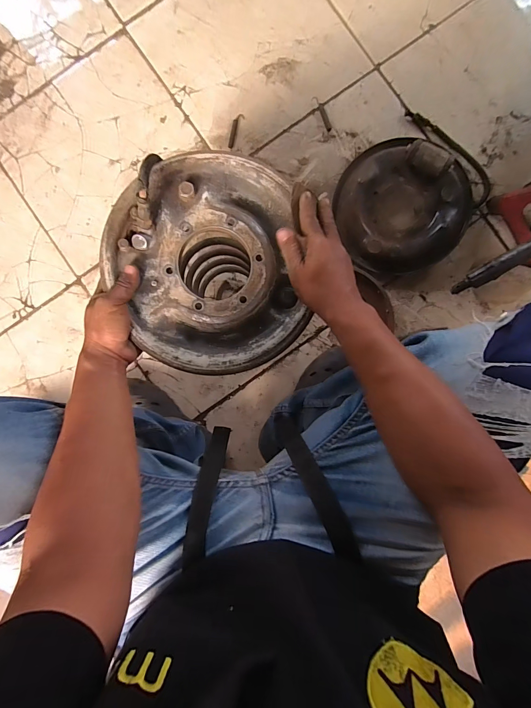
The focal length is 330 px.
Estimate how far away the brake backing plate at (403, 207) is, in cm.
66.9
